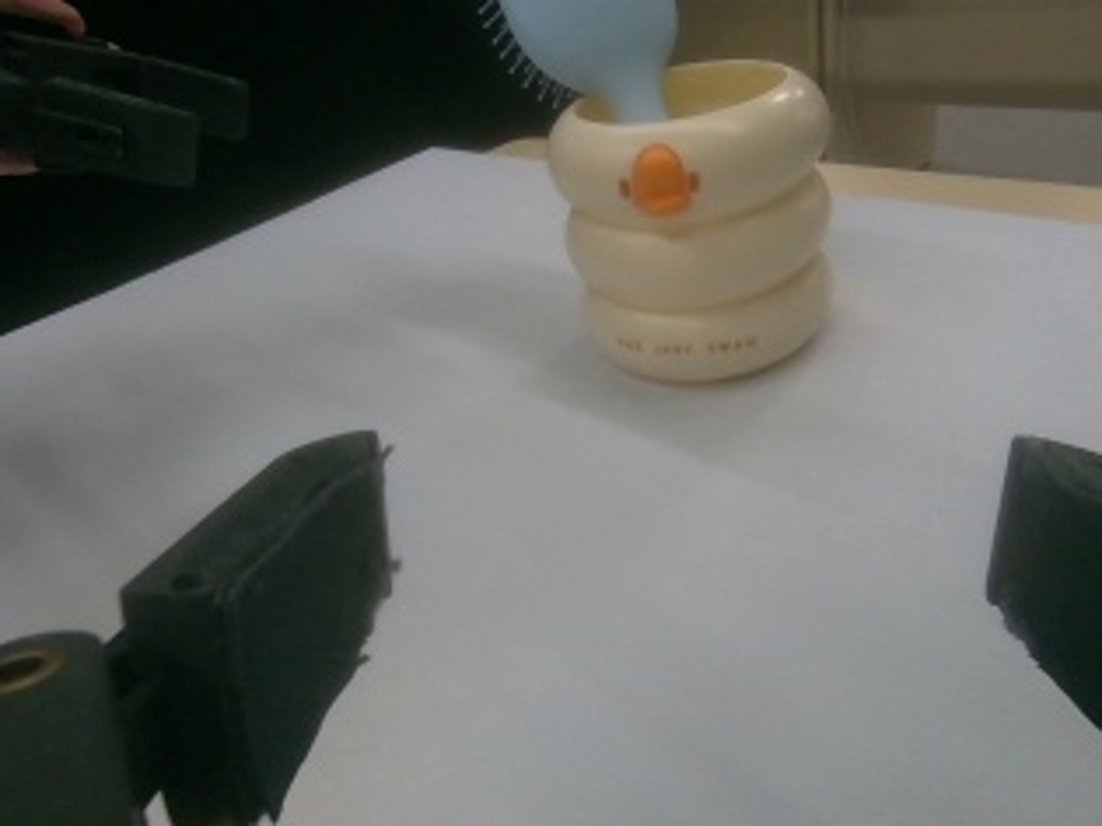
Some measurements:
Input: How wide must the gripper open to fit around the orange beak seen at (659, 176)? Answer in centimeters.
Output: approx. 2.1 cm
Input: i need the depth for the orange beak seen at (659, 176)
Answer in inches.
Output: approx. 9.5 in
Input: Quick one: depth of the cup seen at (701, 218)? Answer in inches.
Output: approx. 9.9 in
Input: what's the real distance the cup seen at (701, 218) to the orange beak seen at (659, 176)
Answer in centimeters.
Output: approx. 2.1 cm
